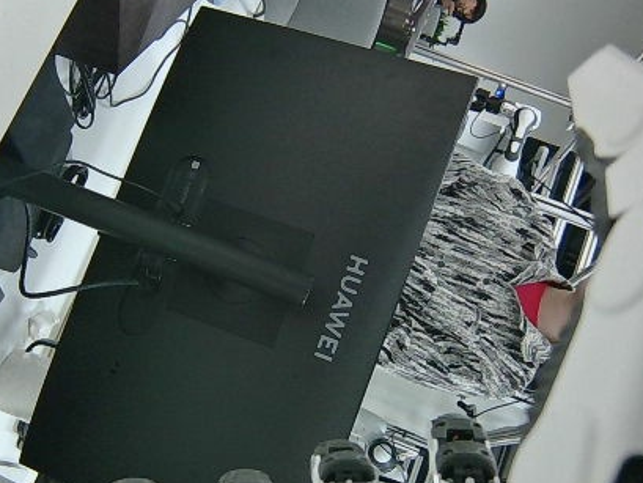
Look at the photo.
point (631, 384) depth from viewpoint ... 9 centimetres
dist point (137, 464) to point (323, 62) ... 45 centimetres
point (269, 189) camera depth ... 74 centimetres
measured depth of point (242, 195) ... 74 centimetres
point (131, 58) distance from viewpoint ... 75 centimetres
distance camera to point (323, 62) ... 77 centimetres
